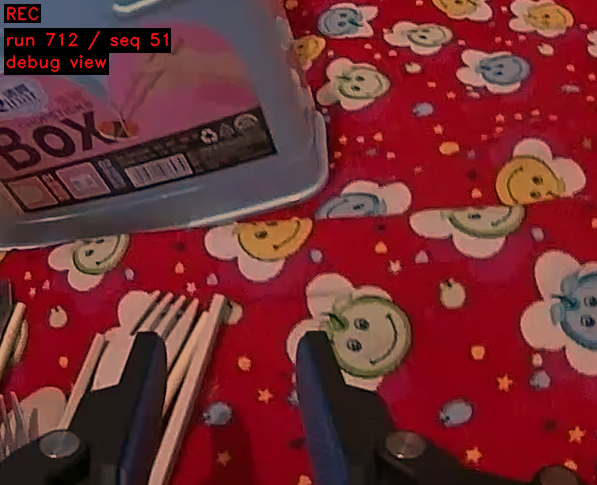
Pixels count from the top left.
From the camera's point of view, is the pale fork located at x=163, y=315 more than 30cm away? no
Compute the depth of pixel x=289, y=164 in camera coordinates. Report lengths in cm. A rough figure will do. 21cm
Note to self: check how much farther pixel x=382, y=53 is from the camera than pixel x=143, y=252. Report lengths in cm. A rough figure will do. 7cm
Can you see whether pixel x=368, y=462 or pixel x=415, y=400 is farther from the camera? pixel x=415, y=400
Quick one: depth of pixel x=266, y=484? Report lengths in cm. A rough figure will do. 14cm
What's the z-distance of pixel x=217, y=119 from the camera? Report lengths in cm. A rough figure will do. 19cm
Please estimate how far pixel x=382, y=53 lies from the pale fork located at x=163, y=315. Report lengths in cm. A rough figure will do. 18cm
